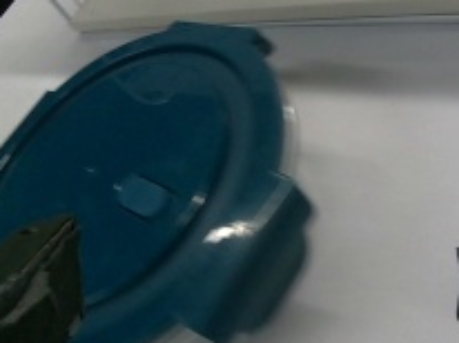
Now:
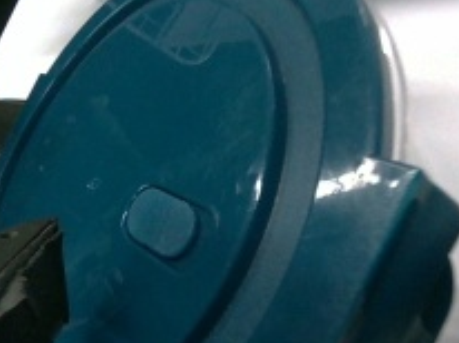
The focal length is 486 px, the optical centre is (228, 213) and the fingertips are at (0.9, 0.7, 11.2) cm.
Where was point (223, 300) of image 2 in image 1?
[178, 241]
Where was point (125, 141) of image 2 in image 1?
[116, 145]
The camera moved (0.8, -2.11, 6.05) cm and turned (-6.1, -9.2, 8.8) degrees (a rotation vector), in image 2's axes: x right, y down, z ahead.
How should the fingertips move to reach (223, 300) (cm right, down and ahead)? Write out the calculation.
Same point in image 1: (178, 241)
Lens distortion: small
With the camera's turn undone = (178, 241) rotated by (6.1, 9.2, -8.8) degrees = (257, 191)
Parallax in y = 191 − 300 = -109 px
Pixels from centre = 191 − 213 = -22 px
Depth = (focal length × move down − pixels from centre × move ahead) / parallax = (486 × (-2.11) − (-22) × 6.05) / (-109) = (-1025.46 − (-133.1)) / (-109) = -892.36 / (-109) = 8.2 cm
Right of the camera = (x − centre x) × depth / focal length = (223 − 228) × 8.2 / 486 = -0.1 cm
Down from the camera = (y − centre y) × depth / focal length = (300 − 213) × 8.2 / 486 = 1.5 cm
Offset = (right, down, depth) − fingertips = (-0.1, 1.5, 8.2) − (0.9, 0.7, 11.2) = (-1.0, 0.8, -3.0) cm
If I closed now, would that point be between the fingertips? maybe
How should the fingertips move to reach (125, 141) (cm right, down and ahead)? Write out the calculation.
Same point in image 1: (116, 145)
Lens distortion: small
With the camera's turn undone = (116, 145) rotated by (6.1, 9.2, -8.8) degrees = (181, 106)
Parallax in x = 181 − 125 = 56 px
Pixels from centre = 181 − 228 = -47 px
Depth = (focal length × move right − pixels from centre × move ahead) / parallax = (486 × 0.8 − (-47) × 6.05) / 56 = (388.8 − (-284.35)) / 56 = 673.15 / 56 = 12.0 cm
Right of the camera = (x − centre x) × depth / focal length = (125 − 228) × 12.0 / 486 = -2.5 cm
Down from the camera = (y − centre y) × depth / focal length = (141 − 213) × 12.0 / 486 = -1.8 cm
Offset = (right, down, depth) − fingertips = (-2.5, -1.8, 12.0) − (0.9, 0.7, 11.2) = (-3.4, -2.5, 0.8) cm
If I closed now, would that point be between the fingertips? no
